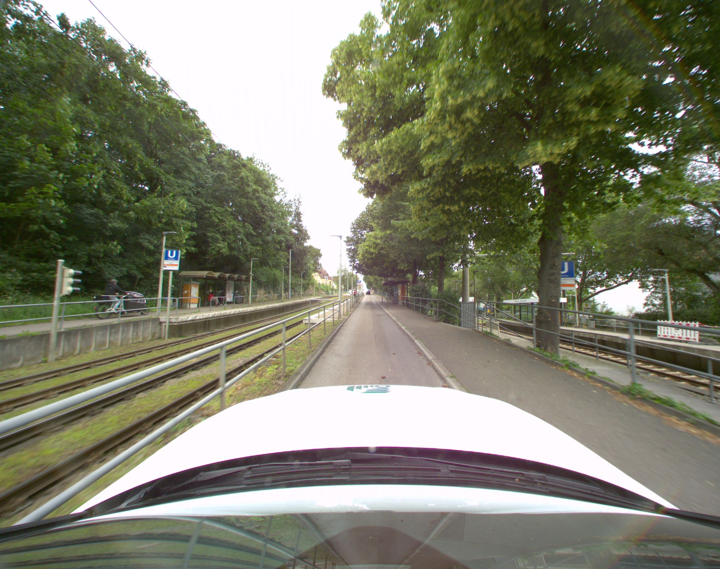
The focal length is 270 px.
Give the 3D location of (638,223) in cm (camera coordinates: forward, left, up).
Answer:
(2228, -2263, 484)

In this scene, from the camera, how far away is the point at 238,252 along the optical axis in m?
24.9

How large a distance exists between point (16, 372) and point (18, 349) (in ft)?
3.37

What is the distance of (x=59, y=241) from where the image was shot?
12367mm

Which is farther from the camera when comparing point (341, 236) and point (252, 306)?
point (252, 306)

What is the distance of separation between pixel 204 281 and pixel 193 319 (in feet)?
20.6

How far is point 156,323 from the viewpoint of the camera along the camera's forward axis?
496 inches

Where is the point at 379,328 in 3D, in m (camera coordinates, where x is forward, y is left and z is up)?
(10.01, -0.55, -1.69)

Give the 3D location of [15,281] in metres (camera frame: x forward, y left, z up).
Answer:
(11.41, 14.77, 0.08)

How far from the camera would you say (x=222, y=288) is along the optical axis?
2601cm

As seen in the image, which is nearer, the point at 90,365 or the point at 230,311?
the point at 90,365

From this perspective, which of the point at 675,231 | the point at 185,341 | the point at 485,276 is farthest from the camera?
the point at 485,276

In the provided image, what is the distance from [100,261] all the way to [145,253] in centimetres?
251

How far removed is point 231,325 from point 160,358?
1066 centimetres

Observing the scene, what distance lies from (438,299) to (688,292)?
38.7m

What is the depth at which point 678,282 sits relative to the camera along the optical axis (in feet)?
91.7

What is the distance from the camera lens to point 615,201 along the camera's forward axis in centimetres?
520

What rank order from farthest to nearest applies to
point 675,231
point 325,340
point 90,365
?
point 675,231, point 90,365, point 325,340

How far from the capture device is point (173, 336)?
13472mm

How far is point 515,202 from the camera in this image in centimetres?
572

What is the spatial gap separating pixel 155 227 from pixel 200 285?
25.1ft

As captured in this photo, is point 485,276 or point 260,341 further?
point 485,276

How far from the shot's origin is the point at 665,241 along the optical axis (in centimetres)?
1999
